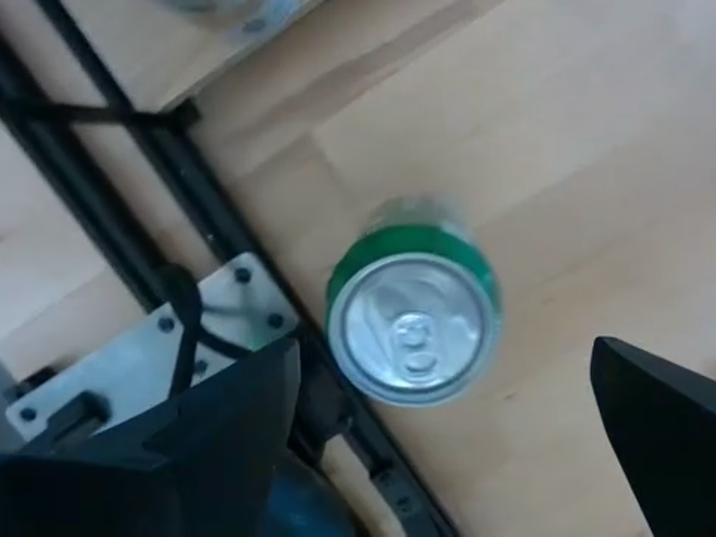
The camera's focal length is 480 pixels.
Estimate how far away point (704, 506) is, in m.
0.071
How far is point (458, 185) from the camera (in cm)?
27.1
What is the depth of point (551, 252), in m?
0.278
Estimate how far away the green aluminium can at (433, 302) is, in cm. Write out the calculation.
True span ~ 5.6 cm
Opposite edges: (328, 302), (498, 302)
Span in pixels = 498 - 328 = 170 px
Distance = focal length * true span / span in pixels = 480 * 5.6 / 170 = 15.8 cm
